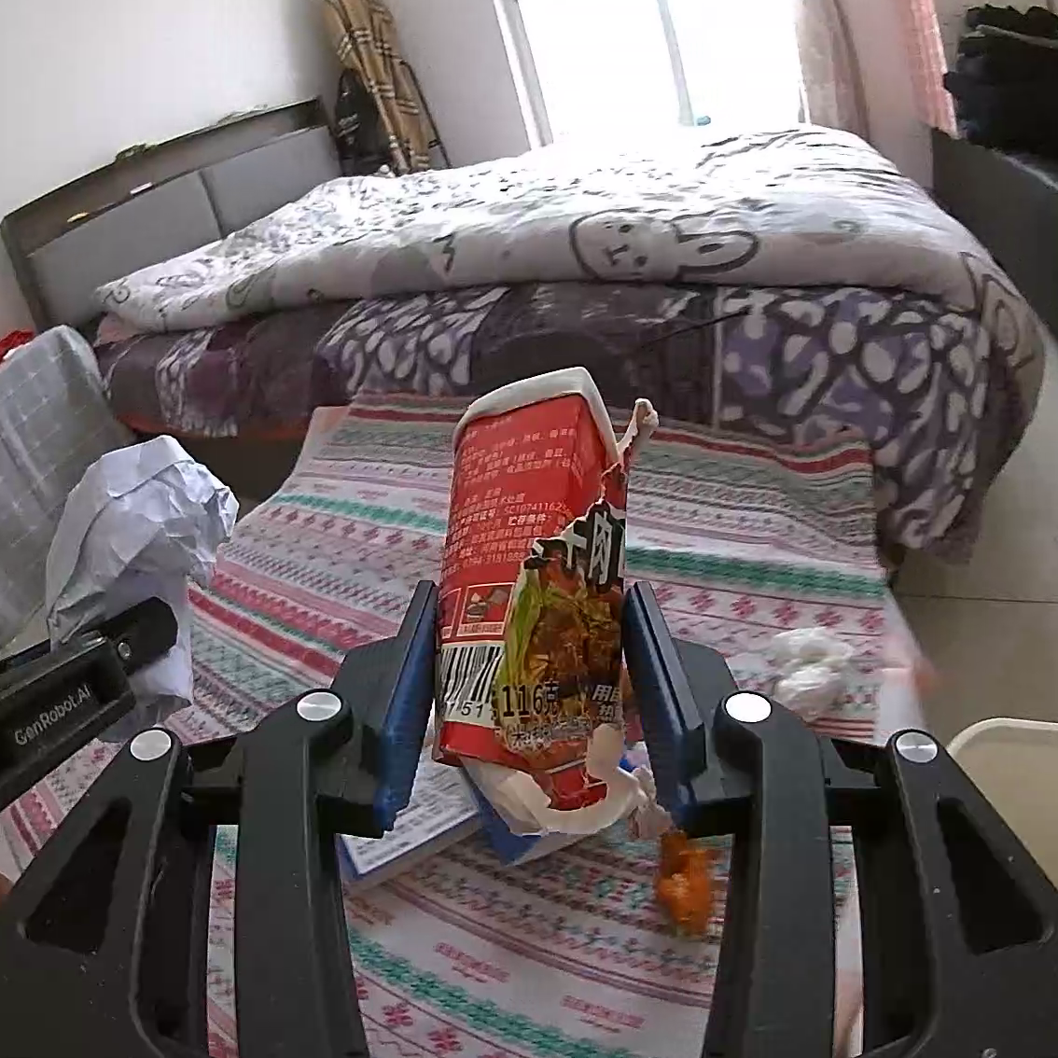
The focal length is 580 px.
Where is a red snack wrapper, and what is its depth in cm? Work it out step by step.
Pixel: (535, 546)
Edge pixels: (441, 574), (622, 595)
Size in the image = √((622 - 441)² + (595 - 574)²) = 182 px
Physical size ≈ 3.5 cm
Depth = focal length × physical size / size in the image = 580 × 3.5 / 182 = 11.2 cm
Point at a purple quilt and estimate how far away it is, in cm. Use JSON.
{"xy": [939, 385], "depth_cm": 41.3}
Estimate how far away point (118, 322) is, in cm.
125.5
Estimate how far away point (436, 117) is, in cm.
251.9
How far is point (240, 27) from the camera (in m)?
1.681
